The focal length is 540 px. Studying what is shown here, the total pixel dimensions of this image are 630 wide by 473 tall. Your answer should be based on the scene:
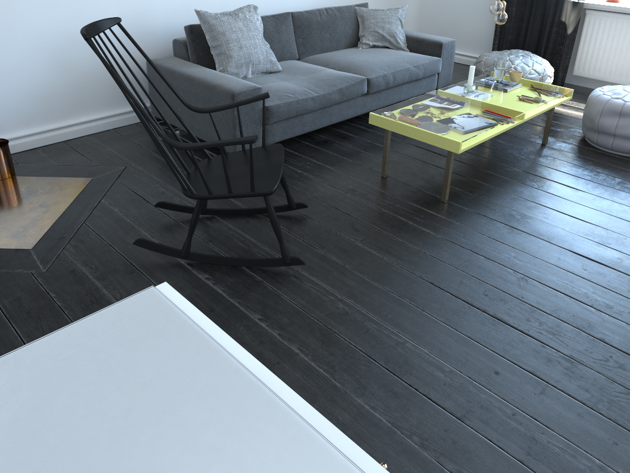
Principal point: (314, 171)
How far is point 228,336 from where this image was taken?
3.19 ft

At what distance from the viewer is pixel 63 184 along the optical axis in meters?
3.09

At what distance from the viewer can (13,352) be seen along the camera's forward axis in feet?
30.4

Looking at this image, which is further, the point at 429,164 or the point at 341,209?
the point at 429,164

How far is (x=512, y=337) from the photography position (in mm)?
2034

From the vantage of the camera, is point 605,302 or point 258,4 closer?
point 605,302

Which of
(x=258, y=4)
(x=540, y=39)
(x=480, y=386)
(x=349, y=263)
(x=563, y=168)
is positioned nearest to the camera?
(x=480, y=386)

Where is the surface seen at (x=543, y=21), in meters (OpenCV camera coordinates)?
(2.09, -1.37, 4.96)

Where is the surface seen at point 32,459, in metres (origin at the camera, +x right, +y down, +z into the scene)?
(-4.45, 4.52, 8.53)

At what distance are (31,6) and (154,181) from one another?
1.32m

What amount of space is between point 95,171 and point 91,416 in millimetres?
7446

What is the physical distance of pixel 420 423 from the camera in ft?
5.52

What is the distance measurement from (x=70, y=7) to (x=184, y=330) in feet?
24.6

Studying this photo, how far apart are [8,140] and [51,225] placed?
1069mm

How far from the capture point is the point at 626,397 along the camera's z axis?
179 cm

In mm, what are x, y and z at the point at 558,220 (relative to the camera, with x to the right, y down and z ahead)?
(1277, 253, 2836)

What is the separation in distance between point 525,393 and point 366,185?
1568mm

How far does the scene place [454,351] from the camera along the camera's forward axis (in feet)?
6.44

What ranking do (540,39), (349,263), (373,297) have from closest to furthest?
(373,297)
(349,263)
(540,39)

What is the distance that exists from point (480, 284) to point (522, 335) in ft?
1.05

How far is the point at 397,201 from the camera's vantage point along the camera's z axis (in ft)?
9.80

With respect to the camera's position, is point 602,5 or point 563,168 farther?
point 602,5

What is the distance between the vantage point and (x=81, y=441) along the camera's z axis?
346 inches
